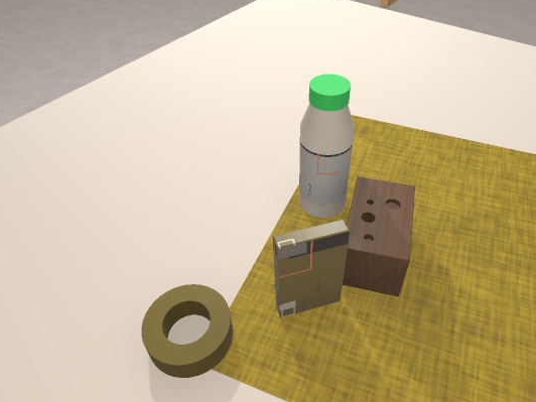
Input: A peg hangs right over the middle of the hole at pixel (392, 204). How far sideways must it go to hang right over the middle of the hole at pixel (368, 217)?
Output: 0.025 m
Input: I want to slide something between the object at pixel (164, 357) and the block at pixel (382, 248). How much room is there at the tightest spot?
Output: 0.084 m
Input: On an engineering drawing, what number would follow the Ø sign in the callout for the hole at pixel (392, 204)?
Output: 0.012 m
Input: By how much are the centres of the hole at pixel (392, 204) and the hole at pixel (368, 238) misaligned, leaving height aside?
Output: 0.040 m
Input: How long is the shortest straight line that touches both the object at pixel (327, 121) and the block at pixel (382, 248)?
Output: 0.009 m
